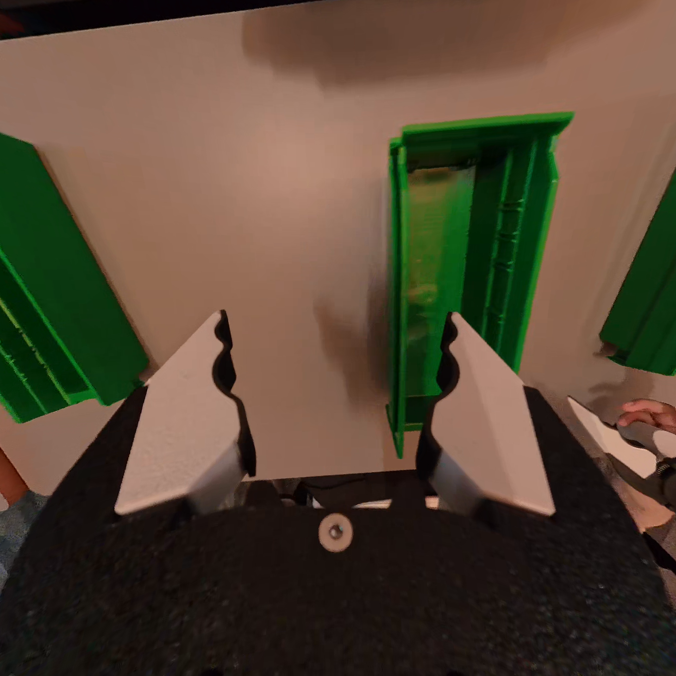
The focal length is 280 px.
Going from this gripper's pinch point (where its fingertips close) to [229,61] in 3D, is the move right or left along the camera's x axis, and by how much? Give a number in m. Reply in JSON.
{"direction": "left", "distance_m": 0.105}

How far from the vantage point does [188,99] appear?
28.5 cm

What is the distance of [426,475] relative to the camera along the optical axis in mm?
77

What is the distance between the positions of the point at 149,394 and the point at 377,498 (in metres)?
0.576

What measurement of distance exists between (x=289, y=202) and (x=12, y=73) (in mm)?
286

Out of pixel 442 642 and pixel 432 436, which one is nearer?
pixel 442 642

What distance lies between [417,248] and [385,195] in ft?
0.233

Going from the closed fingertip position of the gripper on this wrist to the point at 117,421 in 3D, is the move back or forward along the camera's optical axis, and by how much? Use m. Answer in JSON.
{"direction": "back", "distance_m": 0.078}

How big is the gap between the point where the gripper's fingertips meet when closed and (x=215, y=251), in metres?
0.255

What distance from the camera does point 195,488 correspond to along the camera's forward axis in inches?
2.37

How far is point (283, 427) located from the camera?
0.439 metres

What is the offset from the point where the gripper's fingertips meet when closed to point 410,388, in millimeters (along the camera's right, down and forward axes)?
(98, 82, 230)

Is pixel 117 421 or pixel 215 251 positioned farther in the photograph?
pixel 215 251

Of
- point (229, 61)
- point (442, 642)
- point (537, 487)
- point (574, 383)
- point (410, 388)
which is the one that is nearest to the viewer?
point (442, 642)

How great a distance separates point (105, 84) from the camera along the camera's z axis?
0.919ft

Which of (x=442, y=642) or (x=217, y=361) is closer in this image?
(x=442, y=642)

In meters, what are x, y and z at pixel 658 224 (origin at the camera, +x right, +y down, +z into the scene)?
(0.360, -0.127, 0.319)

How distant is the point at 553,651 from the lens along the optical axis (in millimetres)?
38

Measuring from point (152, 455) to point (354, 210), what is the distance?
317 mm

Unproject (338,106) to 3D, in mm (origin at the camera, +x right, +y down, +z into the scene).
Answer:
(0, -234, 288)

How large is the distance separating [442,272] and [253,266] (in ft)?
0.733

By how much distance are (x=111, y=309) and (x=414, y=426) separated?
0.396 meters

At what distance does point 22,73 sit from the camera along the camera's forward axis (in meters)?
0.276

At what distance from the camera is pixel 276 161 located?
30.6 cm

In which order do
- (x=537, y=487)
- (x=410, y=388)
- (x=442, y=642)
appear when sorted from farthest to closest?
1. (x=410, y=388)
2. (x=537, y=487)
3. (x=442, y=642)

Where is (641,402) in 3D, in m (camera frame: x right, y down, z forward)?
(0.359, 0.077, 0.336)

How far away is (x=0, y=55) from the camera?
27.1cm
